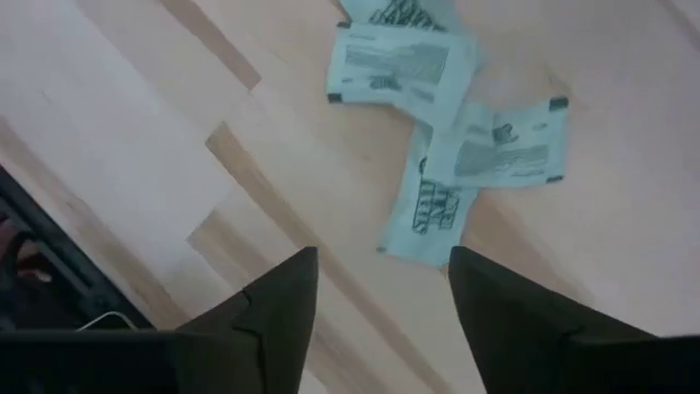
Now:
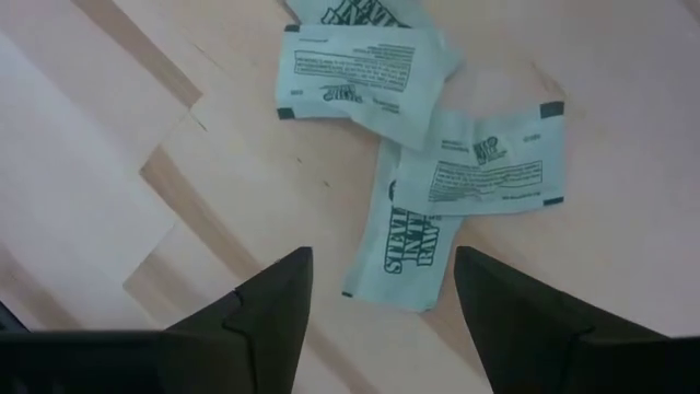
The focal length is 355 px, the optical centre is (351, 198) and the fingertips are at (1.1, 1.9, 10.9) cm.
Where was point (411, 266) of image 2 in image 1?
[434, 229]
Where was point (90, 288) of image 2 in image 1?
[158, 241]
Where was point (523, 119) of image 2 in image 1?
[534, 111]
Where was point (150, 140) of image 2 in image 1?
[214, 118]
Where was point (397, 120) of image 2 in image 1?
[431, 107]
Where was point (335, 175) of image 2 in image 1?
[374, 151]
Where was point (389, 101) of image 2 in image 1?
[426, 91]
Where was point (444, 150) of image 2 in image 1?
[469, 133]
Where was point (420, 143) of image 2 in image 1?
[449, 127]
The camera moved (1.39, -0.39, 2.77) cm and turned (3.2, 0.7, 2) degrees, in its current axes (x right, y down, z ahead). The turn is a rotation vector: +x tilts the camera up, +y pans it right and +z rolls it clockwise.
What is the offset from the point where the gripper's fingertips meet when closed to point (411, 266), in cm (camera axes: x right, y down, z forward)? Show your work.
Match in image 1: (434, 229)
Lens distortion: small
Without the rotation = (434, 229) rotated by (-3.2, -0.7, -2) degrees = (431, 246)
Parallax in x = 431 − 411 = 20 px
Pixels from centre = 431 − 351 = 80 px
Depth = (focal length × move right − pixels from centre × move ahead) ÷ parallax = (355 × 1.39 − 80 × 2.77) ÷ 20 = (493.45 − 221.6) ÷ 20 = 271.85 ÷ 20 = 13.6 cm
Right of the camera = (x − centre x) × depth ÷ focal length = (411 − 351) × 13.6 ÷ 355 = 2.3 cm
Down from the camera = (y − centre y) × depth ÷ focal length = (266 − 198) × 13.6 ÷ 355 = 2.6 cm
From the fingertips = (right, down, depth) − fingertips = (2.3, 2.6, 13.6) − (1.1, 1.9, 10.9) = (1.2, 0.7, 2.7) cm
Between the fingers? no
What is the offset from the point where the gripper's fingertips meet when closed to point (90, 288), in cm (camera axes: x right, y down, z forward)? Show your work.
Match in image 1: (158, 241)
Lens distortion: small
Without the rotation = (158, 241) rotated by (-3.2, -0.7, -2) degrees = (153, 269)
Parallax in x = 153 − 90 = 63 px
Pixels from centre = 153 − 351 = -198 px
Depth = (focal length × move right − pixels from centre × move ahead) ÷ parallax = (355 × 1.39 − (-198) × 2.77) ÷ 63 = (493.45 − (-548.46)) ÷ 63 = 1041.91 ÷ 63 = 16.5 cm
Right of the camera ≈ -12.3 cm
Down from the camera ≈ 4.2 cm
From the fingertips = (right, down, depth) − fingertips = (-12.3, 4.2, 16.5) − (1.1, 1.9, 10.9) = (-13.4, 2.3, 5.6) cm
Between the fingers? no
